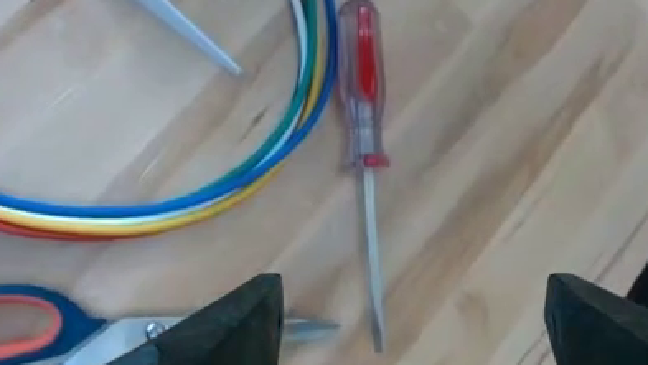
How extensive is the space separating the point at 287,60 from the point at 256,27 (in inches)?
0.95

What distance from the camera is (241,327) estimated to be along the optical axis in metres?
0.081

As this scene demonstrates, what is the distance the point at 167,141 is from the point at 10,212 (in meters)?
0.077

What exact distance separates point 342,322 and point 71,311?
0.133 metres

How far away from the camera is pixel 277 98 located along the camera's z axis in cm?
29.5

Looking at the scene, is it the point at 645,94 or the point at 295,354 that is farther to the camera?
the point at 645,94

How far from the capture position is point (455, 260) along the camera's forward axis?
30.5cm

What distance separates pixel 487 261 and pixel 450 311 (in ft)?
0.121

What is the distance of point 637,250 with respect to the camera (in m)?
0.328

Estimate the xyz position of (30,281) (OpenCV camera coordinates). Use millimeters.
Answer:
(-139, 47, 264)

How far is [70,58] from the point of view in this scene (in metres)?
0.278

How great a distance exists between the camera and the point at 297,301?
28.6cm

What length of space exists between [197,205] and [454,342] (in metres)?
0.162

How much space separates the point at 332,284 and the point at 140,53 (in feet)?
0.511

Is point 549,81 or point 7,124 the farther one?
point 549,81

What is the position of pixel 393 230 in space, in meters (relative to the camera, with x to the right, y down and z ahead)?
(0.040, 0.027, 0.300)

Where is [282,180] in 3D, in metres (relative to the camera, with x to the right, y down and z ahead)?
(-0.022, -0.001, 0.292)

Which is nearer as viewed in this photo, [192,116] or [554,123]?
[192,116]

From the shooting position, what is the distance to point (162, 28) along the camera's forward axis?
28.8 cm

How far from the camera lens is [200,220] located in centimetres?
27.7

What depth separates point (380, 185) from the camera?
302 millimetres
